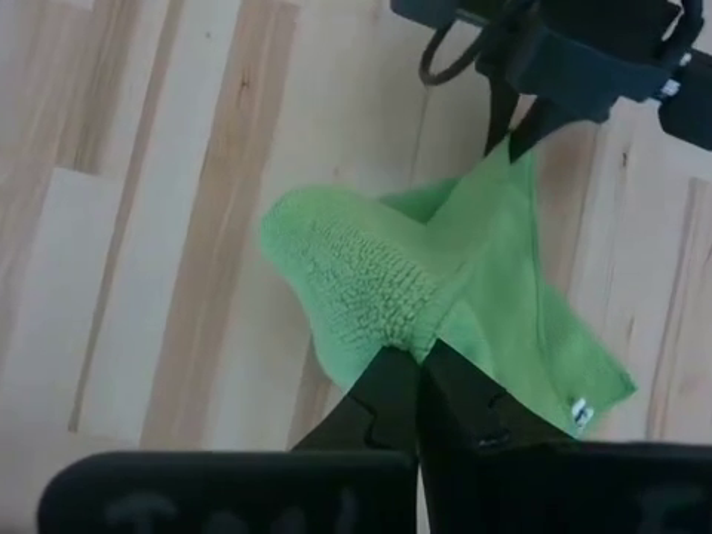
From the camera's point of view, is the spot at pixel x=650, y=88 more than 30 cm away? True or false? false
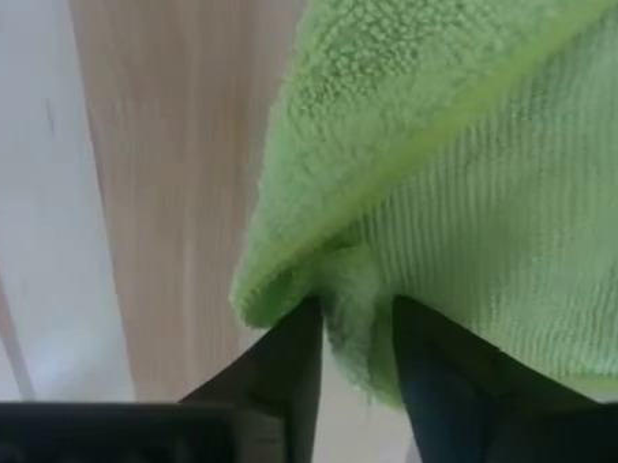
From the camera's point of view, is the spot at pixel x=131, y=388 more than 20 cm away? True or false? false
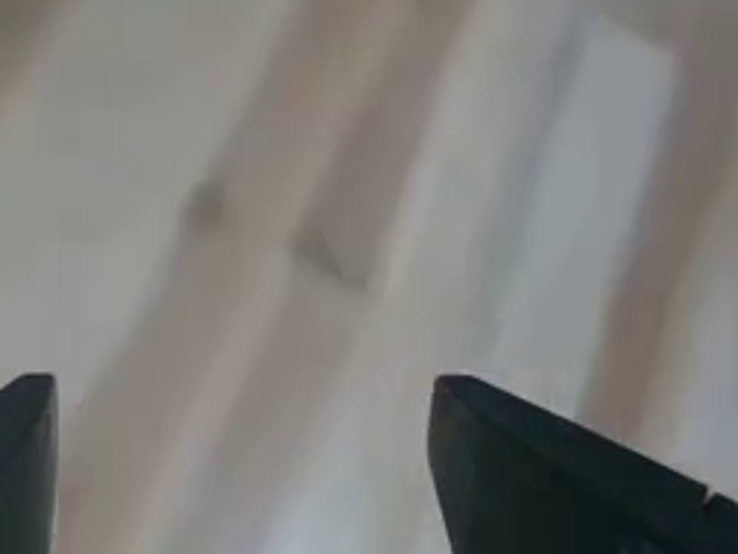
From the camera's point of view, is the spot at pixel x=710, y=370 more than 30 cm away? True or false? true
